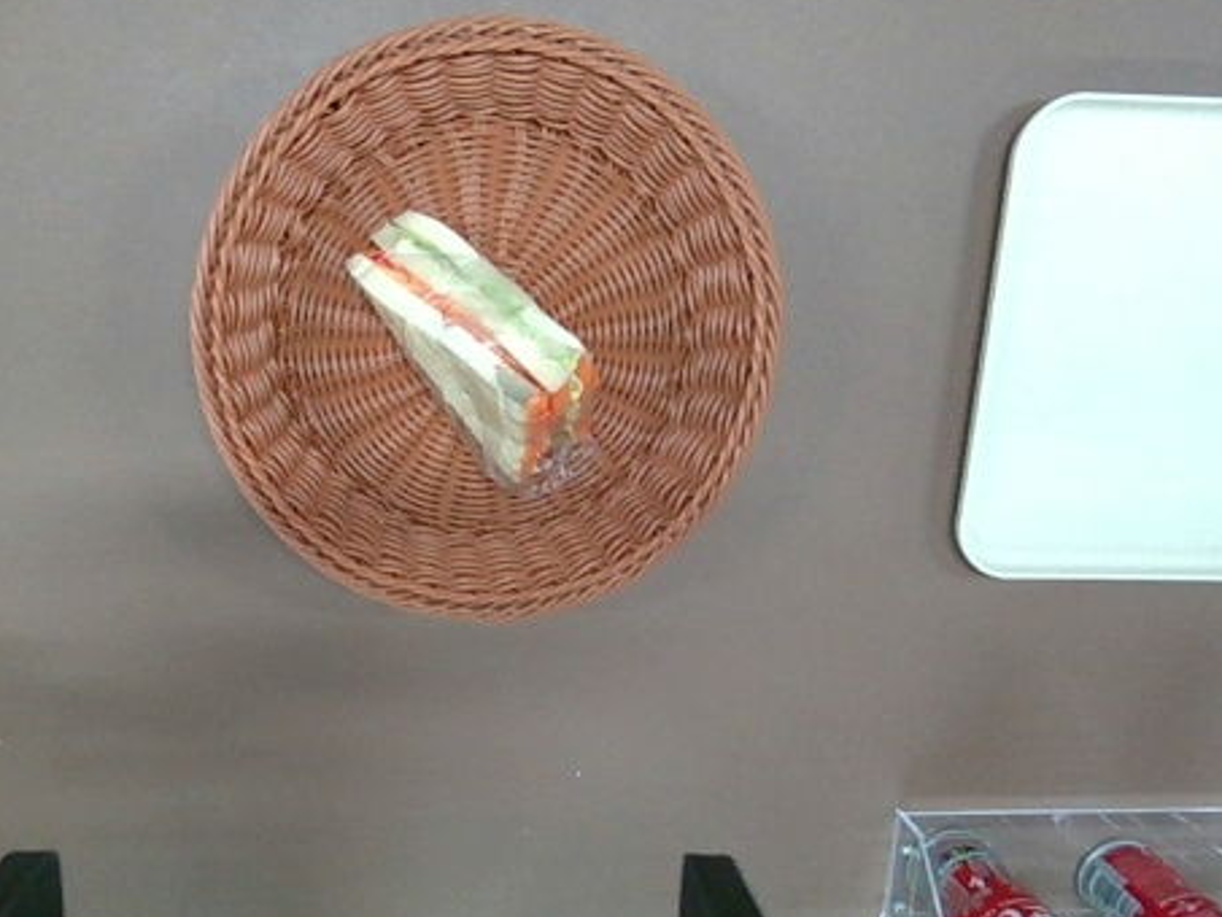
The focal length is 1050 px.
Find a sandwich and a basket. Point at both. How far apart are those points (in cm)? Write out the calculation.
Sandwich: pixel (476, 346), depth ≈ 46.6 cm
Basket: pixel (694, 173), depth ≈ 51.6 cm
Gap across the image ≈ 14.4 cm
Depth gap = 51.6 - 46.6 = 5.0 cm
Straight-line distance = sqrt(gap across the image^2 + depth gap^2) = sqrt(14.4^2 + 5.0^2) = 15.2 cm
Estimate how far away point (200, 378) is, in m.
0.517
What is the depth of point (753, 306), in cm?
52.5
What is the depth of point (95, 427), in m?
0.578
